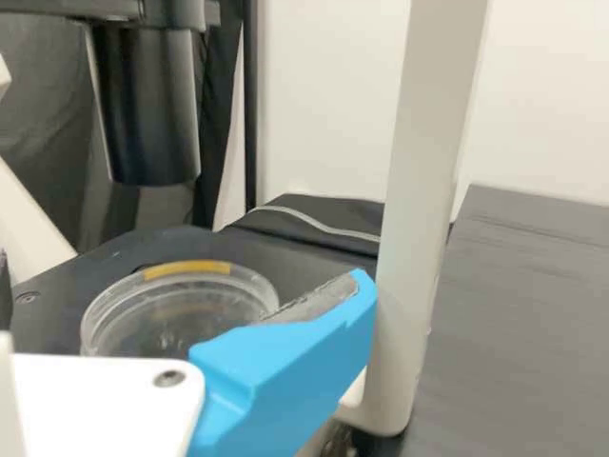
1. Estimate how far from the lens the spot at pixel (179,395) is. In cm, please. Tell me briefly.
Roughly 6.2 cm.
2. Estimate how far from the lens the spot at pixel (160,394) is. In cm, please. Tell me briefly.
Roughly 6.2 cm.
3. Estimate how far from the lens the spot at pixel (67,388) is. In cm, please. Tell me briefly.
Roughly 6.0 cm.
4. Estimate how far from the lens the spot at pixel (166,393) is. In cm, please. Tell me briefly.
Roughly 6.2 cm.
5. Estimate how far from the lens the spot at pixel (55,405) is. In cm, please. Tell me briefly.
Roughly 5.7 cm.
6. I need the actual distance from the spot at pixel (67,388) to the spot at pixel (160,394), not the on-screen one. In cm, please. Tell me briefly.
Estimated: 1.3 cm.
